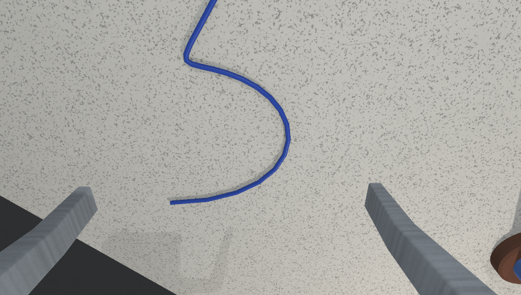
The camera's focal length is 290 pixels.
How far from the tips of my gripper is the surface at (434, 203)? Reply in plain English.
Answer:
The surface at (434, 203) lies roughly 35.6 centimetres from the fingertips.
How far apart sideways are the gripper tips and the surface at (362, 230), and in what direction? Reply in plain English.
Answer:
I need to move sideways to line up with the surface at (362, 230), and the move is 15.6 centimetres right.
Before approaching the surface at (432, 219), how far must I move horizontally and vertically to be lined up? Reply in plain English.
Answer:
Aligning the claw with the surface at (432, 219) in the end effector's frame takes 24.5 centimetres right and 19.4 centimetres down.
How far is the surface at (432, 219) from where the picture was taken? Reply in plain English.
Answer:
Looking through the camera, the surface at (432, 219) is about 38.7 centimetres away.
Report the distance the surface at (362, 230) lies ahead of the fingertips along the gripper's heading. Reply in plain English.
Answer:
Measured along the approach axis, the fingertips are short of the surface at (362, 230) by 21.0 centimetres.
